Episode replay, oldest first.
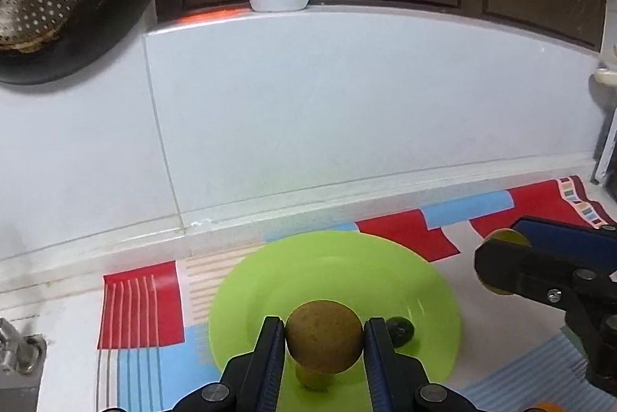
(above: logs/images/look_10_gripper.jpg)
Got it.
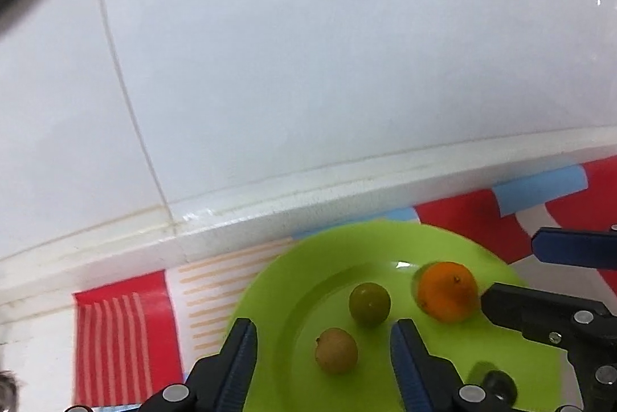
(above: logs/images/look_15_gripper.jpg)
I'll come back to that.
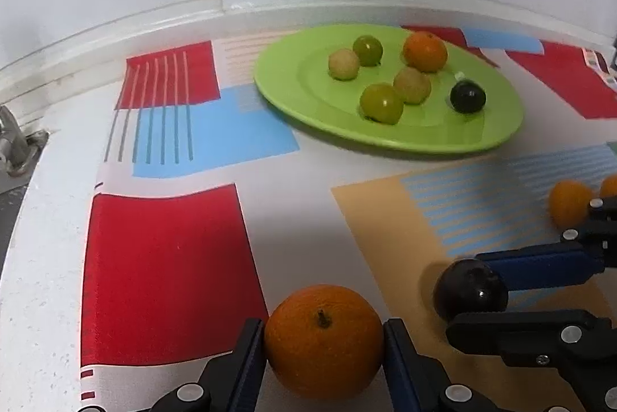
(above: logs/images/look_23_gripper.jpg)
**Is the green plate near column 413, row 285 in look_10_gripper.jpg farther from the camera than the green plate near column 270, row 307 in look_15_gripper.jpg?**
yes

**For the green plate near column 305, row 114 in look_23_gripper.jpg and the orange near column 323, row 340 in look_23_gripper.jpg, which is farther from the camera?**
the green plate

